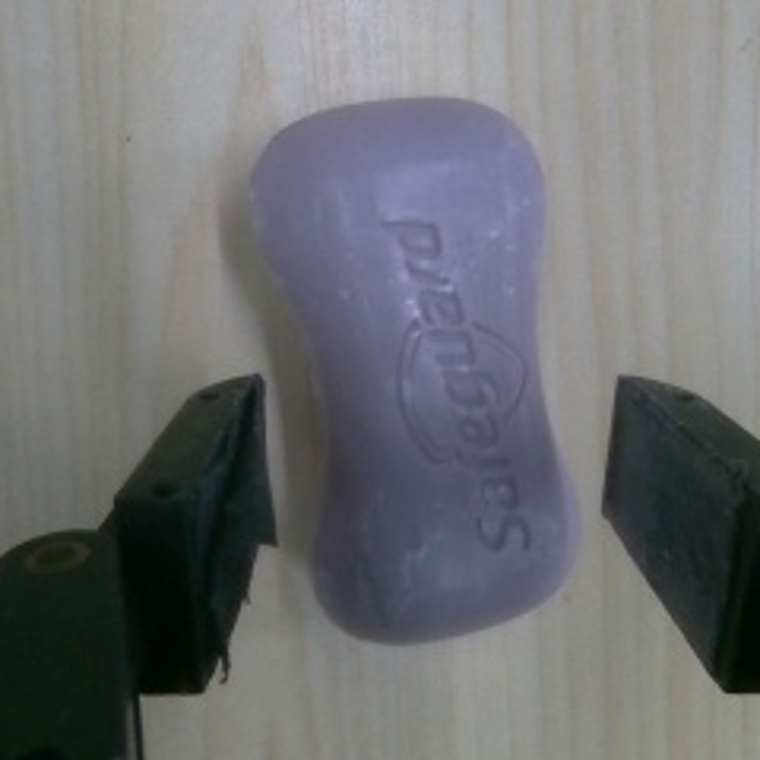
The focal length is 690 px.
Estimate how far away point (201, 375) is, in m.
0.133
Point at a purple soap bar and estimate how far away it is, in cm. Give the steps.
Pixel: (397, 185)
Edge pixels: (382, 103), (468, 628)
Apparent size = √((468 − 382)² + (628 − 103)²) = 532 px
Actual size ≈ 8.8 cm
Depth = focal length × actual size / apparent size = 690 × 8.8 / 532 = 11.4 cm
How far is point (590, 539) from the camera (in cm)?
16.2
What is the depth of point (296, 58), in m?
0.129
